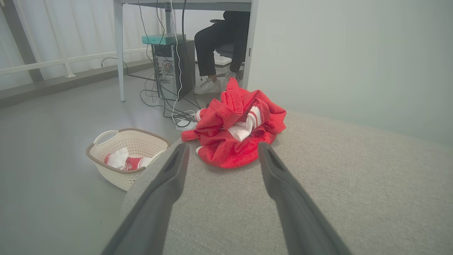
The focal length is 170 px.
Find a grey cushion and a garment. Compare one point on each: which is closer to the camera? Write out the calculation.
Grey cushion: at (373, 174), depth ~ 30.7 cm
Garment: at (239, 115), depth ~ 27.7 cm
Depths: 27.7 < 30.7
Answer: garment
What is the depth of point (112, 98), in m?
1.612
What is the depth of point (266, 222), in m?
0.241
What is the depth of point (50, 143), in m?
1.005
